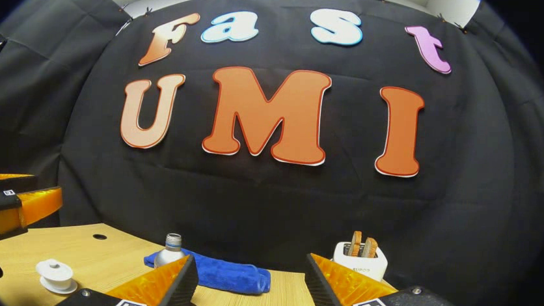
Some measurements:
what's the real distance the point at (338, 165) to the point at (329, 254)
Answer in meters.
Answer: 0.29m
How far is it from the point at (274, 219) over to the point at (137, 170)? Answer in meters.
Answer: 0.51m
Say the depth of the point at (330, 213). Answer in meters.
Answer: 0.55m
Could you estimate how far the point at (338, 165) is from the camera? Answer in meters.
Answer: 0.56m
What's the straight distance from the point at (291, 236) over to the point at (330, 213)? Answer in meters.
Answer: 0.13m
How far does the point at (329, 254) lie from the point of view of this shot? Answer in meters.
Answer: 0.54m
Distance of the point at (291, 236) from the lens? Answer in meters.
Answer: 0.56m
